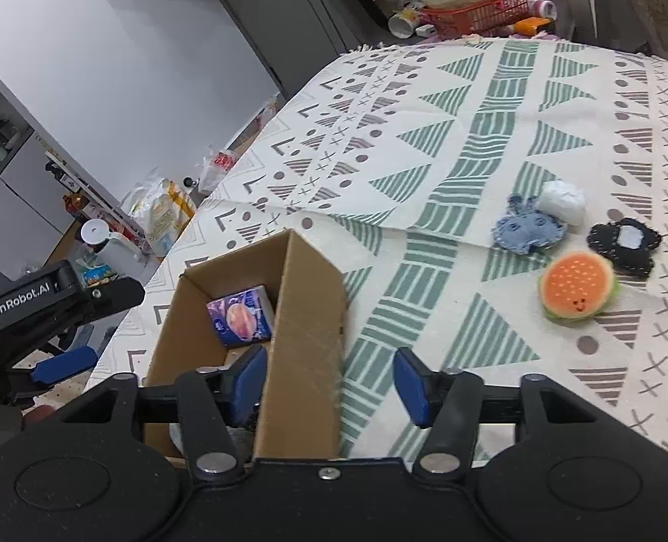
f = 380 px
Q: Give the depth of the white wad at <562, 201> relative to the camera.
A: 0.266m
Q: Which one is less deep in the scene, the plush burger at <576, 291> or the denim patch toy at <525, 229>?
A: the plush burger
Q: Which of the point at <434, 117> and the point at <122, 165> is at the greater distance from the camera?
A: the point at <122, 165>
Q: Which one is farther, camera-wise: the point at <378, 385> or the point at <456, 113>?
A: the point at <456, 113>
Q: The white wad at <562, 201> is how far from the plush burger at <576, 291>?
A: 0.081m
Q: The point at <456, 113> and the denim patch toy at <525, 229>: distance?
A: 0.235m
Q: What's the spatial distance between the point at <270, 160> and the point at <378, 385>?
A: 0.416m
